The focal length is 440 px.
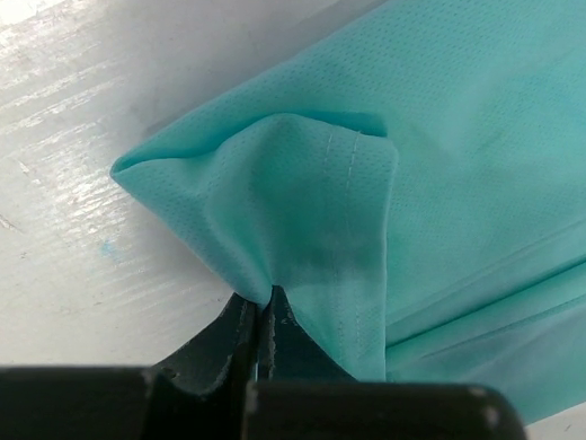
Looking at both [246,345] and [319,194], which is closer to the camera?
[246,345]

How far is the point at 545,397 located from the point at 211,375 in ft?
0.739

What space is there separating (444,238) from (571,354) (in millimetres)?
114

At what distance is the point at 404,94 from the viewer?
126 millimetres

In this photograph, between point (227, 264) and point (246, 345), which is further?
point (227, 264)

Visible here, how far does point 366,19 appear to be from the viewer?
0.375 ft

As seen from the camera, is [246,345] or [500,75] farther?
[500,75]

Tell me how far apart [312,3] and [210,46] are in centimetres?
2.8

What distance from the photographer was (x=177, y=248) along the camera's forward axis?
0.140m

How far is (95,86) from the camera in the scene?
11.0cm

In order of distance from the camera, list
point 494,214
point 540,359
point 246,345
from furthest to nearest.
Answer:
point 540,359 > point 494,214 > point 246,345

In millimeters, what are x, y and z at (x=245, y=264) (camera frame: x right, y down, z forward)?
(-14, 13, 130)

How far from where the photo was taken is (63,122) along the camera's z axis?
0.113 metres

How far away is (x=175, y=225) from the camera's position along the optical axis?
11.8 centimetres

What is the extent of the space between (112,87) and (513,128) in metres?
0.121

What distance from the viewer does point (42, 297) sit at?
13.8 centimetres

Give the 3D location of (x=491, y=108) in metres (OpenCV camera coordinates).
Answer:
(0.061, -0.034, 0.138)

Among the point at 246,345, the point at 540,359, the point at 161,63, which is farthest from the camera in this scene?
the point at 540,359

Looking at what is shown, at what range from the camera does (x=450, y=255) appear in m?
0.165

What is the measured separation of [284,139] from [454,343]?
0.123 metres

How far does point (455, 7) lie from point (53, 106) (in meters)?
0.106

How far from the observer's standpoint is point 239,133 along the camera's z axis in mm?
119

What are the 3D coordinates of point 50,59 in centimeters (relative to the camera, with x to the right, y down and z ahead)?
(-5.8, -3.8, 10.5)
